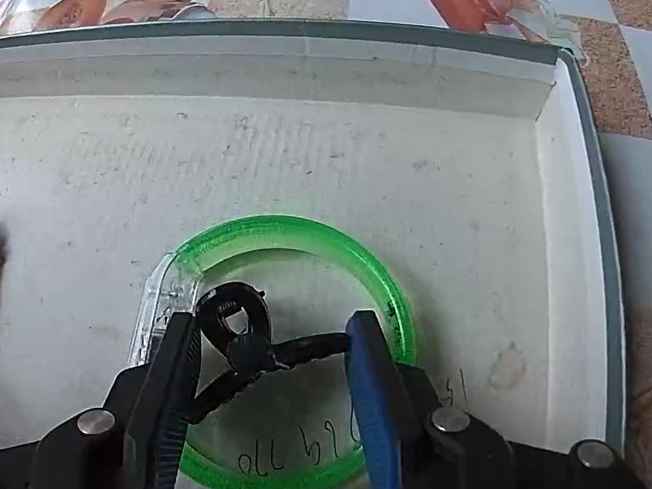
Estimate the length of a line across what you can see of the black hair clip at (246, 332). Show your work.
Physical size ≈ 2.4 cm
Edge pixels: (223, 284), (266, 373)
Apparent size = sqrt((266 - 223)^2 + (373 - 284)^2) = 99 px
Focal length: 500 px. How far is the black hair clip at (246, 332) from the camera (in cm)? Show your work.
Distance = focal length * physical size / apparent size = 500 * 2.4 / 99 = 12.1 cm
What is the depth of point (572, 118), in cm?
12.5
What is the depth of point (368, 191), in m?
0.15
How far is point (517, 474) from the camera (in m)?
0.06
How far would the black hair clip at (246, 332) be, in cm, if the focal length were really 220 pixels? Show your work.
Distance = focal length * physical size / apparent size = 220 * 2.4 / 99 = 5.3 cm
